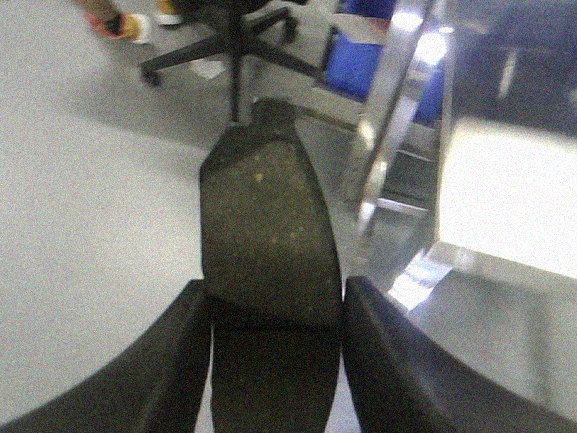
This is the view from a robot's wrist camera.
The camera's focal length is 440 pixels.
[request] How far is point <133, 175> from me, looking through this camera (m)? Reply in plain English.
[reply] That's 1.341 meters.
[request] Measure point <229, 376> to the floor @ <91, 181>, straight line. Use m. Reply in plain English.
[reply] My estimate is 1.317 meters.
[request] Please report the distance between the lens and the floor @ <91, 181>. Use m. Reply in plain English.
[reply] Depth: 1.321 meters.
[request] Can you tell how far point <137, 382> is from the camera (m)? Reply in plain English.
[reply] The camera is 0.073 meters from point <137, 382>.
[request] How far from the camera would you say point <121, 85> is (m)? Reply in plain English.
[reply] 1.525 meters, roughly.
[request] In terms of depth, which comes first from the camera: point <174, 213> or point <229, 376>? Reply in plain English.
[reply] It looks like point <229, 376> is nearer.
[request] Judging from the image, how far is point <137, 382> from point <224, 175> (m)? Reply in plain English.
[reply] About 0.048 meters, straight-line.
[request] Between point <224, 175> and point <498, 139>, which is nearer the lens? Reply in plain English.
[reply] Point <224, 175> is nearer.
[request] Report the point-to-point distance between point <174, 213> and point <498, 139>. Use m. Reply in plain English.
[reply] approx 0.977 meters
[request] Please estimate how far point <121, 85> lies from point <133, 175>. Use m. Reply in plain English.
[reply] Around 0.378 meters.
